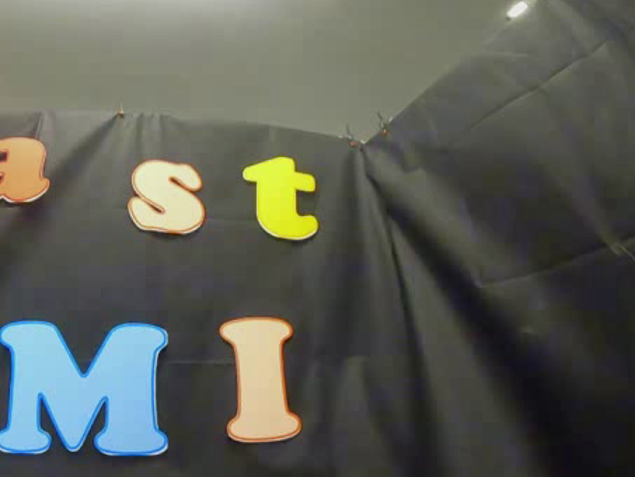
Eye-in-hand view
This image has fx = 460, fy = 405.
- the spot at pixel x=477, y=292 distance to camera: 93cm
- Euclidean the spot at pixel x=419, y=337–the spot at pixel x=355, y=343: 15cm
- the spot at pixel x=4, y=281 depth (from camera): 76cm
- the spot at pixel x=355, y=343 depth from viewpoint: 102cm
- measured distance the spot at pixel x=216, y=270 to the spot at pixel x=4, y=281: 47cm
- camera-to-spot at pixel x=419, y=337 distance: 100cm
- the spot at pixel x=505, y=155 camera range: 98cm
